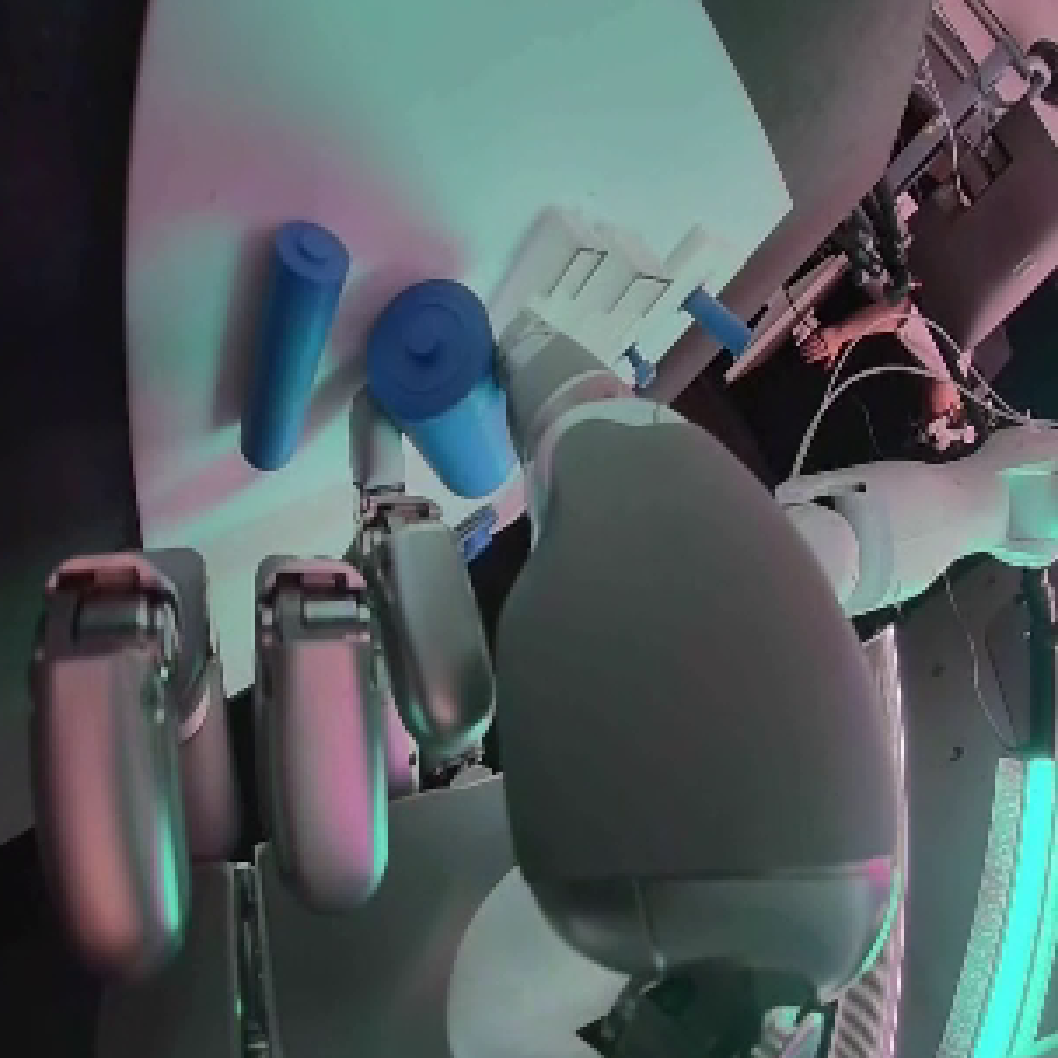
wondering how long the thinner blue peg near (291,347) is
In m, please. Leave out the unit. 0.049
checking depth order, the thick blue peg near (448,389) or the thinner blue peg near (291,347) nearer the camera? thinner blue peg
